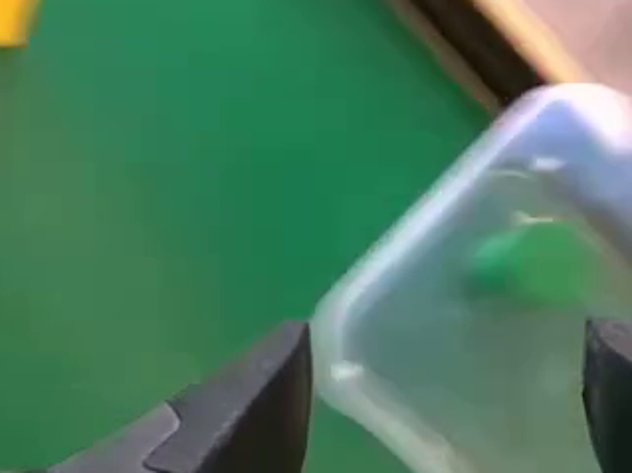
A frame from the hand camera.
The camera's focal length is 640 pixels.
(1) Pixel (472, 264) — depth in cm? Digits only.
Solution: 28.2
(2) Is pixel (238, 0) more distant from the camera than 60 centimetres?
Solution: No.
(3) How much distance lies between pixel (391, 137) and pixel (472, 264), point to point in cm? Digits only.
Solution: 6.8
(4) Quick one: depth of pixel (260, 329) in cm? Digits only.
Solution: 28.0
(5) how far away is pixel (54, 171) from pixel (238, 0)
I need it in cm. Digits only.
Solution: 10.8
